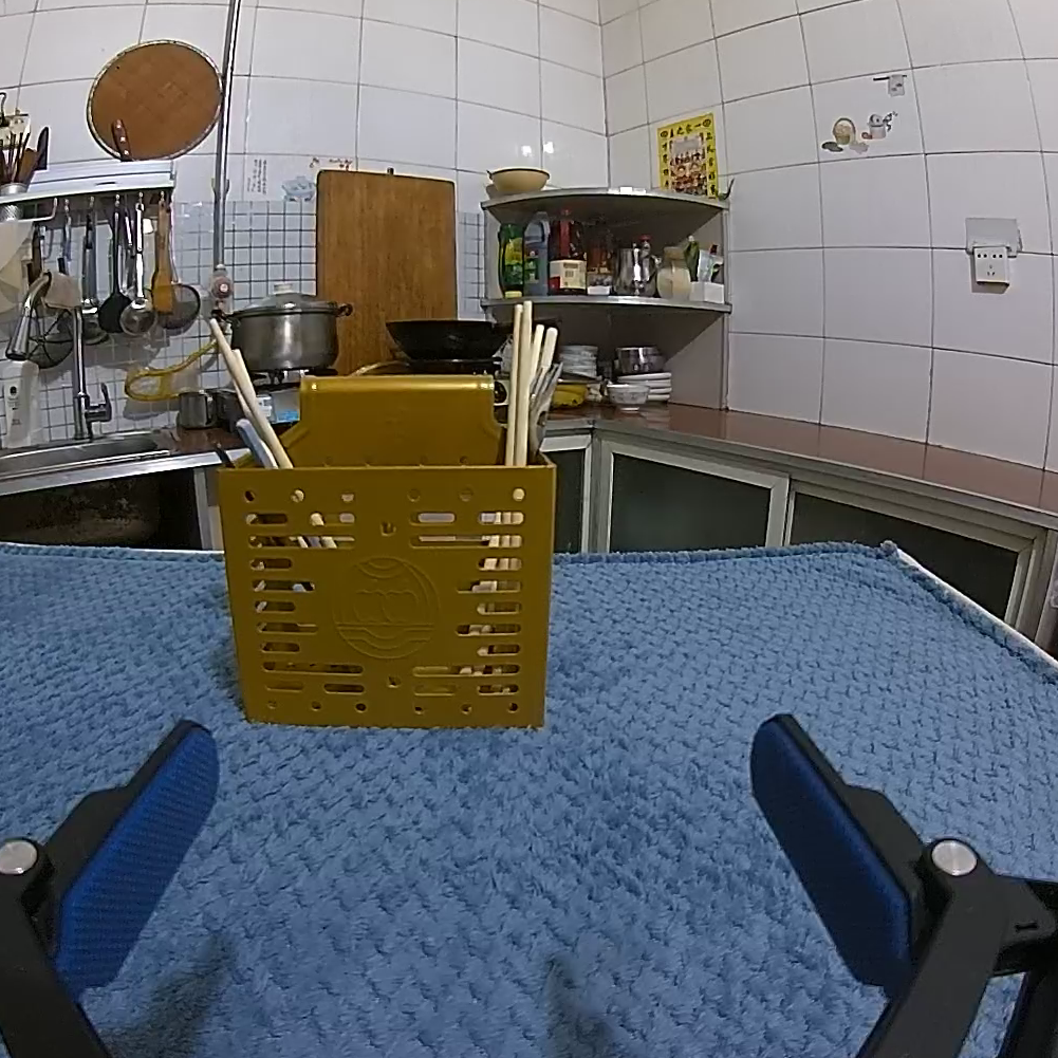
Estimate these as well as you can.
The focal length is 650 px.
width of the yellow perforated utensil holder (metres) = 0.150
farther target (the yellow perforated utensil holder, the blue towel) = yellow perforated utensil holder
